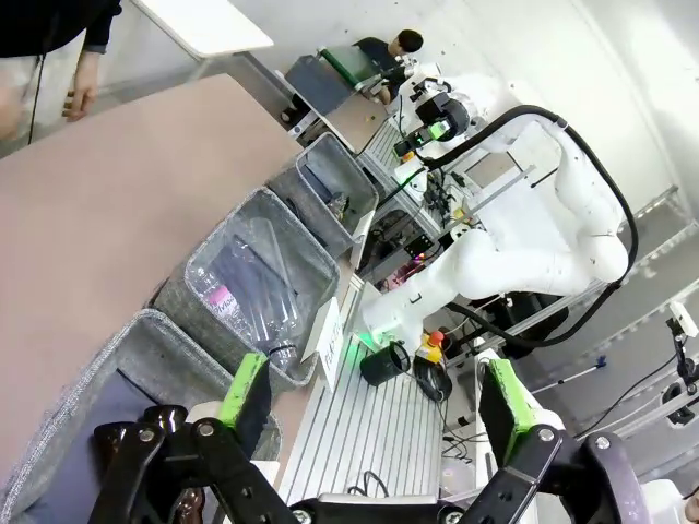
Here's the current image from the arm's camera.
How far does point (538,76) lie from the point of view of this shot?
3352 mm or so.
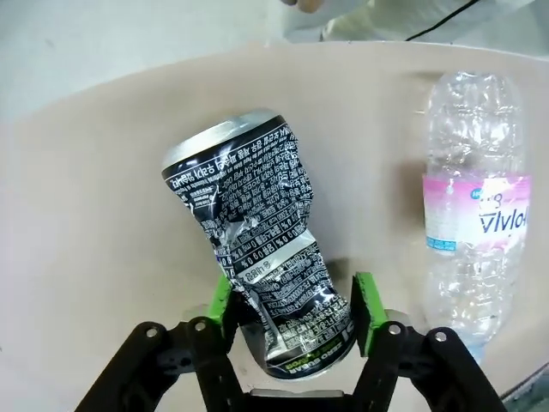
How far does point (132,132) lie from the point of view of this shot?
138 mm or so.
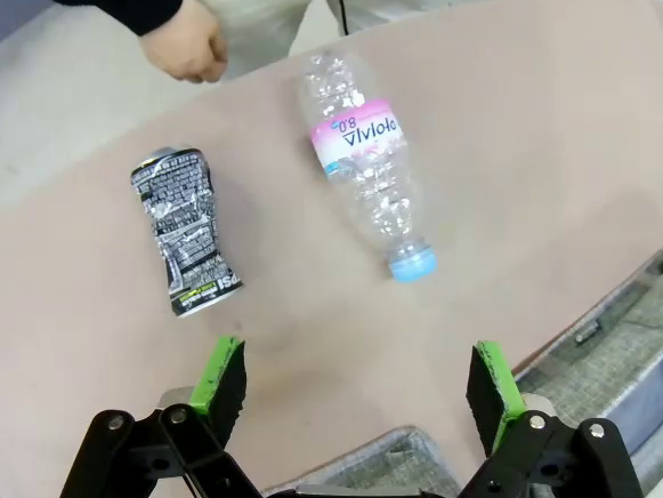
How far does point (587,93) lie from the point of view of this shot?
391 mm or so.
